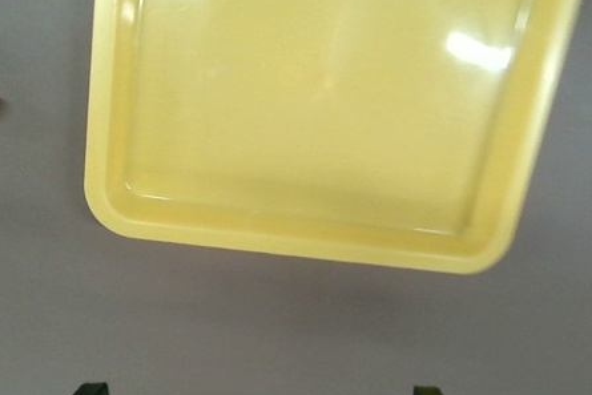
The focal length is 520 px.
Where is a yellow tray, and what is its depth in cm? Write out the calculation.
Pixel: (327, 65)
Edges: (93, 46), (552, 93)
Size in the image = √((552 - 93)² + (93 - 46)²) = 461 px
Real size ≈ 33.5 cm
Distance = focal length × real size / size in the image = 520 × 33.5 / 461 = 37.8 cm
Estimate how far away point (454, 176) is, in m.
0.427
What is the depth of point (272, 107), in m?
0.389
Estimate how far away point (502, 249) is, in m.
0.424
